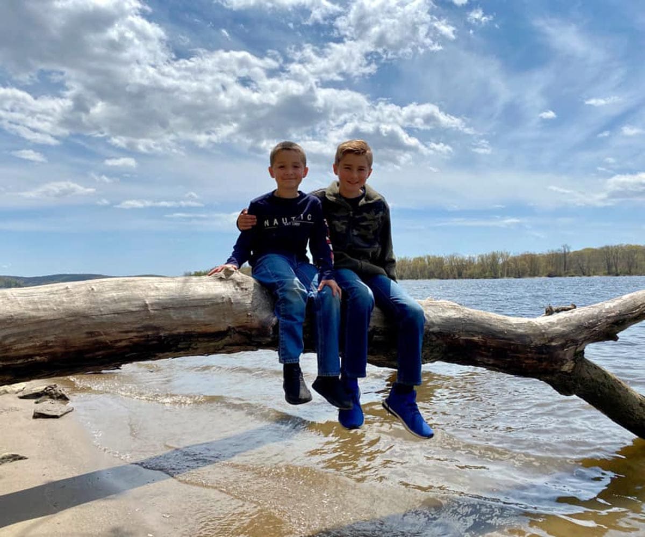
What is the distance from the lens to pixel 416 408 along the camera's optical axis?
3.52 metres

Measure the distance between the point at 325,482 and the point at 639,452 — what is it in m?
3.69

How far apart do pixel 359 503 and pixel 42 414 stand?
4833mm

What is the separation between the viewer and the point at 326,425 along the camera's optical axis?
6.28 metres

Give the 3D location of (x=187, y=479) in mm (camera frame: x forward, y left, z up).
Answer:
(4523, 1286, -2007)

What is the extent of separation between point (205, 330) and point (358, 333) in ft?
3.56

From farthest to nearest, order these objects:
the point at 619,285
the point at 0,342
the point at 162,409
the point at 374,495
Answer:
the point at 619,285, the point at 162,409, the point at 374,495, the point at 0,342

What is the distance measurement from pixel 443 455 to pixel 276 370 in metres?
5.53

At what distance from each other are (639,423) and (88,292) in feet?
18.6

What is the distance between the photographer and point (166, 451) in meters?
5.36

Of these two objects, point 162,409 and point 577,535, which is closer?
point 577,535

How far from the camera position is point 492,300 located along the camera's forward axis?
2998 centimetres

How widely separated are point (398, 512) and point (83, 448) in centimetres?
363

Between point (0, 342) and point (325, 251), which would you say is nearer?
point (0, 342)

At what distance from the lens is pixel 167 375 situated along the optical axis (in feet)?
33.8

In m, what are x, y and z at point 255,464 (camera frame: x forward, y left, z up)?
(4.97, 0.70, -2.05)

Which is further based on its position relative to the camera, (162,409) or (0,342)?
(162,409)

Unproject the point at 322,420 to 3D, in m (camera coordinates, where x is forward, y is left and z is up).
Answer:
(6.53, 0.00, -2.09)

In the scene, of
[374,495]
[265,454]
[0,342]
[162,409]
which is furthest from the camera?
[162,409]

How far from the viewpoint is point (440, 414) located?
6.89 meters

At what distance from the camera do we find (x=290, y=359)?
3256 mm

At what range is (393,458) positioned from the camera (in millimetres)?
5082

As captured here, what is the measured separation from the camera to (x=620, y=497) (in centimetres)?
434
